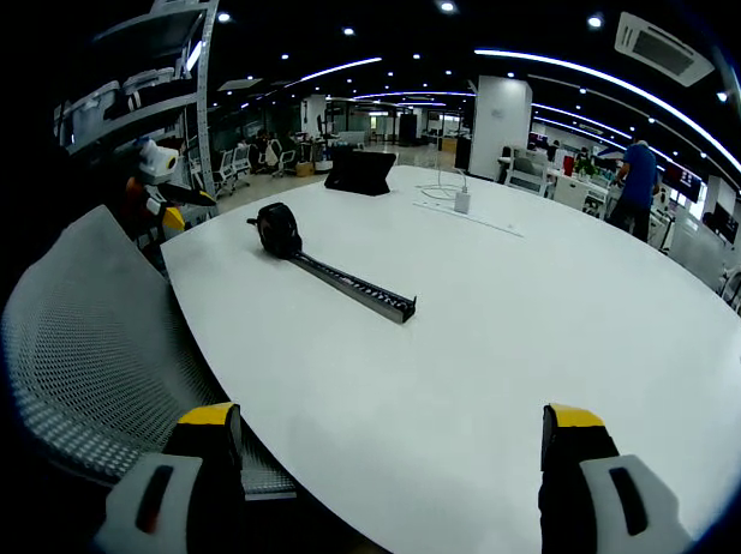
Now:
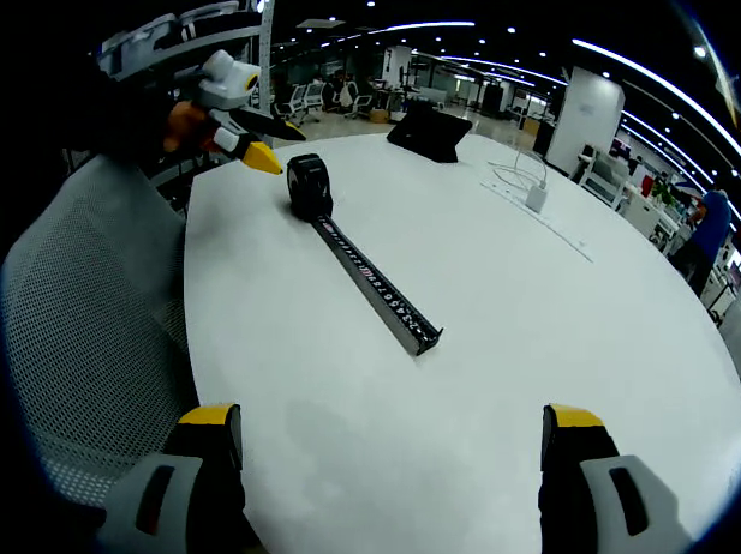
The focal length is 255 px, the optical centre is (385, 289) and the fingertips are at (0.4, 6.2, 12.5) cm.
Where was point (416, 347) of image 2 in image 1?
[401, 317]
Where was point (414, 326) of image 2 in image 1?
[395, 303]
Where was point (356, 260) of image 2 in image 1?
[334, 275]
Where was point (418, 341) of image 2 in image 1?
[402, 312]
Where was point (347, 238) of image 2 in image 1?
[322, 262]
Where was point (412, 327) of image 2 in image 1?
[394, 305]
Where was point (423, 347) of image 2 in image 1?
[406, 315]
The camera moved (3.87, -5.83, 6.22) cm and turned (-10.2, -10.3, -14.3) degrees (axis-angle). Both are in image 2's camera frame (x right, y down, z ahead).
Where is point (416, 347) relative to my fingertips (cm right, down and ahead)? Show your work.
Same point in image 1: (401, 317)
Lens distortion: small
Corrected for the turn = (401, 317) rotated by (10.2, 10.3, 14.3) degrees = (446, 281)
Disparity in y = 281 - 347 = -66 px
Pixels from centre = 281 - 289 = -8 px
Depth = (focal length * move down - pixels from centre * move ahead) / disparity = (255 * (-5.83) - (-8) * 6.22) / (-66) = (-1486.65 - (-49.76)) / (-66) = -1436.89 / (-66) = 21.8 cm
Right of the camera ≈ 2.7 cm
Down from the camera ≈ 5.1 cm
From the fingertips = (right, down, depth) - fingertips = (2.7, 5.1, 21.8) - (0.4, 6.2, 12.5) = (2.3, -1.1, 9.3) cm
Between the fingers? no
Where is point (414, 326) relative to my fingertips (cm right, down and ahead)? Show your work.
Same point in image 1: (395, 303)
Lens distortion: small
Corrected for the turn = (395, 303) rotated by (10.2, 10.3, 14.3) degrees = (443, 266)
Disparity in y = 266 - 326 = -60 px
Pixels from centre = 266 - 289 = -23 px
Depth = (focal length * move down - pixels from centre * move ahead) / disparity = (255 * (-5.83) - (-23) * 6.22) / (-60) = (-1486.65 - (-143.06)) / (-60) = -1343.59 / (-60) = 22.4 cm
Right of the camera = (x - centre x) * depth / focal length = (414 - 385) * 22.4 / 255 = 2.5 cm
Down from the camera = (y - centre y) * depth / focal length = (326 - 289) * 22.4 / 255 = 3.3 cm
From the fingertips = (right, down, depth) - fingertips = (2.5, 3.3, 22.4) - (0.4, 6.2, 12.5) = (2.1, -2.9, 9.9) cm
Between the fingers? no
